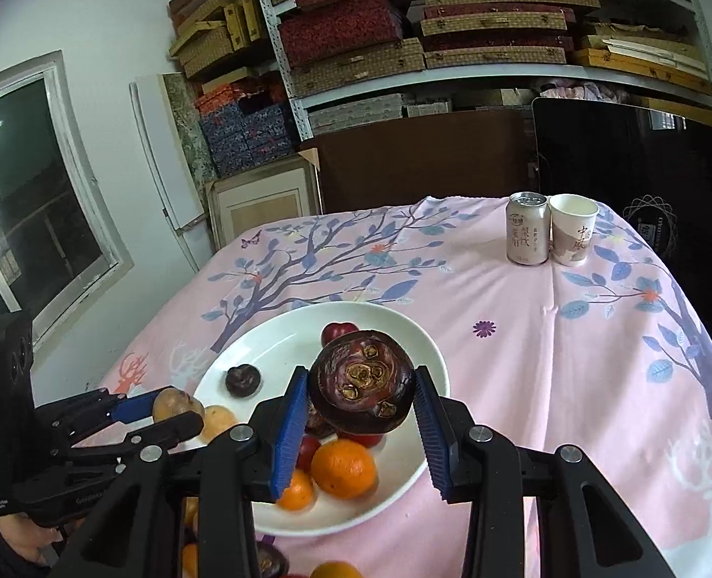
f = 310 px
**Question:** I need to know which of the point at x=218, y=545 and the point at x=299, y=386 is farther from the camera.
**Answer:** The point at x=299, y=386.

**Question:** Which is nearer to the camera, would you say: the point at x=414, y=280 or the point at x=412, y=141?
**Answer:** The point at x=414, y=280.

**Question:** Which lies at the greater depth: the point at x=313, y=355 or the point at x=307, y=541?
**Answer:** The point at x=313, y=355.

